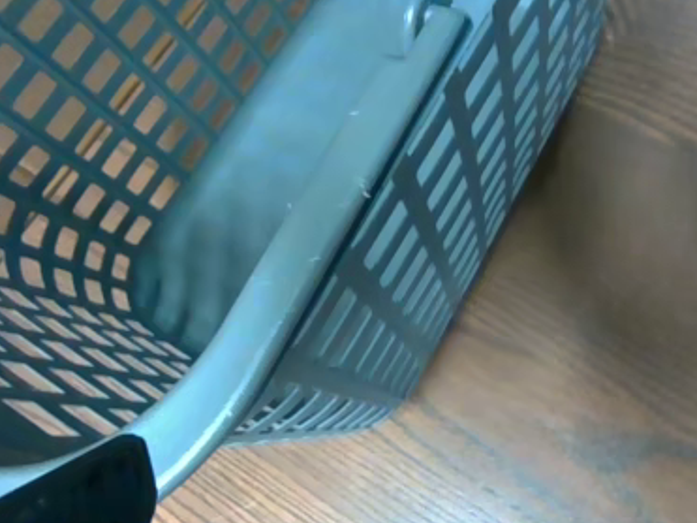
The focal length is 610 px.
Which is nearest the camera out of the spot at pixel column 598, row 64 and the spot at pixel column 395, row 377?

spot at pixel column 395, row 377

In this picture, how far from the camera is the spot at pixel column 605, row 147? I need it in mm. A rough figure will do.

414

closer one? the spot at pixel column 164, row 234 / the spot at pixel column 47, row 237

spot at pixel column 47, row 237

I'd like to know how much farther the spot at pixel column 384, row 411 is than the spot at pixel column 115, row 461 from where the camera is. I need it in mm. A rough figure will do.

250

